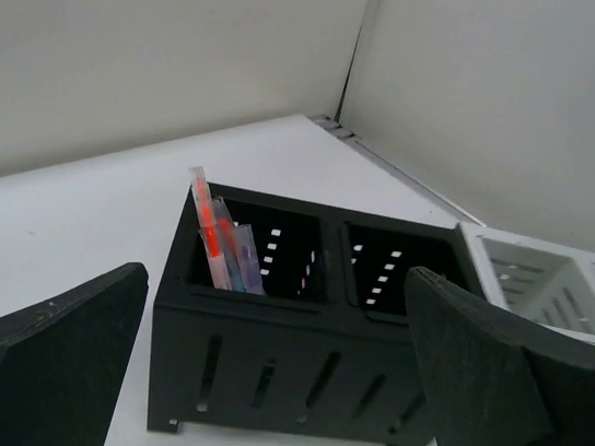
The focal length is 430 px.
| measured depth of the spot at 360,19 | 67.7 centimeters |
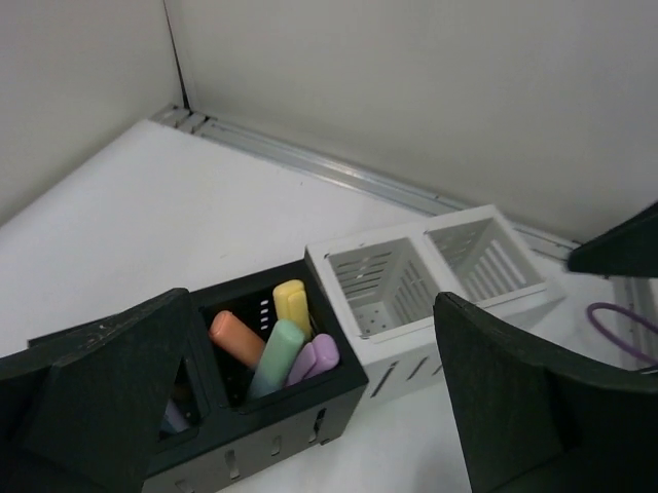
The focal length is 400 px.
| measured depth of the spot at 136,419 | 10.9 centimeters |
